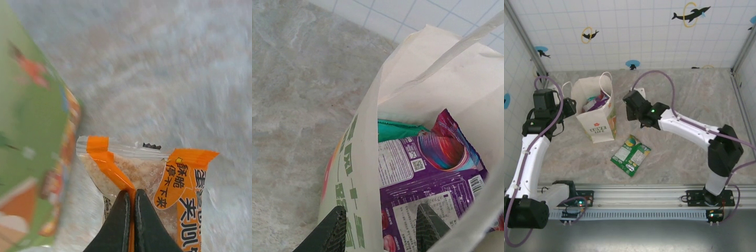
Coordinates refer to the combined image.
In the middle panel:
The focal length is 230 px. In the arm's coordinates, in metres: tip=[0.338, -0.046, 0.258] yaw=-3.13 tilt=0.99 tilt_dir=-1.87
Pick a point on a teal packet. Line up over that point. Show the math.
Teal packet: pixel (397, 129)
Spot straight below the gripper: (378, 217)
Offset right in the image ≈ 0.079 m
Offset up in the image ≈ 0.119 m
Image right, in the arm's axes = (cos(yaw), sin(yaw)) = (cos(-3.13), sin(-3.13)) = (-1.000, -0.012)
Image up, in the arm's axes = (-sin(yaw), cos(yaw)) = (0.012, -1.000)
Move = offset right × image right + offset up × image up = 0.079 × (-1.000, -0.012) + 0.119 × (0.012, -1.000) = (-0.078, -0.120) m
Target = tip + move = (0.338, -0.046) + (-0.078, -0.120) = (0.260, -0.166) m
Length of the move = √((-0.078)² + (-0.120)²) = 0.143 m
Lined up to begin with (within 0.02 m)? 0.143 ≥ 0.02, so no
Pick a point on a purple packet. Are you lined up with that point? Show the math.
Purple packet: pixel (437, 172)
Spot straight below the gripper: (378, 217)
Offset right in the image ≈ 0.102 m
Offset up in the image ≈ 0.055 m
Image right, in the arm's axes = (cos(yaw), sin(yaw)) = (cos(-3.13), sin(-3.13)) = (-1.000, -0.012)
Image up, in the arm's axes = (-sin(yaw), cos(yaw)) = (0.012, -1.000)
Move = offset right × image right + offset up × image up = 0.102 × (-1.000, -0.012) + 0.055 × (0.012, -1.000) = (-0.101, -0.056) m
Target = tip + move = (0.338, -0.046) + (-0.101, -0.056) = (0.237, -0.102) m
Length of the move = √((-0.101)² + (-0.056)²) = 0.115 m
Lined up (within 0.02 m)? 0.115 ≥ 0.02, so no
